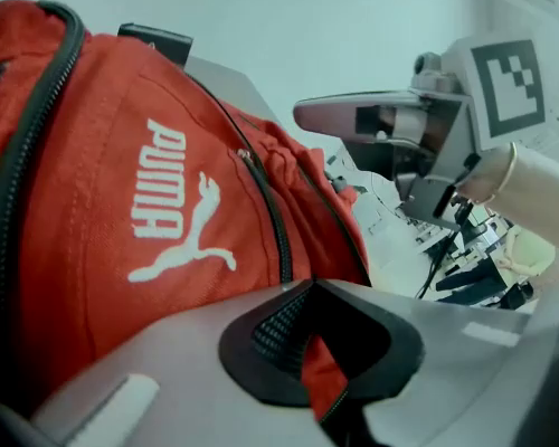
(1) Estimate the camera's range to the spot at pixel [254, 98].
Solution: 45.0 centimeters
(2) Which is the more faraway one, the spot at pixel [353, 298] or the spot at pixel [406, 200]?
Solution: The spot at pixel [406, 200]
(3) Estimate how far from the lens the spot at pixel [272, 76] is.
Solution: 65.2 centimeters
(4) Which is more close to camera, the spot at pixel [245, 127] or the spot at pixel [372, 54]?
Solution: The spot at pixel [245, 127]
(5) how far away is the spot at pixel [369, 226] from the camera in this shot
Solution: 168.4 centimeters
(6) How far apart are the spot at pixel [369, 226] and the spot at pixel [353, 298] in real space, point to point?
Solution: 185.9 centimeters
(7) what's the real distance the spot at pixel [406, 200] to the spot at pixel [372, 54]
Solution: 117.4 centimeters
